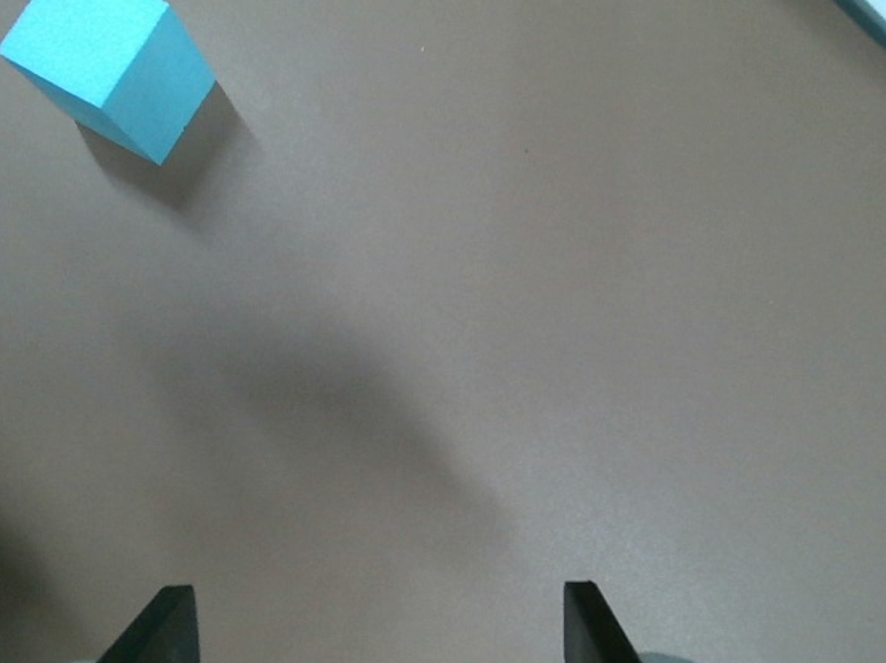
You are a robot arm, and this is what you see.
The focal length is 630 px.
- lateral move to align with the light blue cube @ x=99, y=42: Left by 13.5cm
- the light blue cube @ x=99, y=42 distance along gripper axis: 14.2cm
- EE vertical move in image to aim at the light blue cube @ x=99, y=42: Up
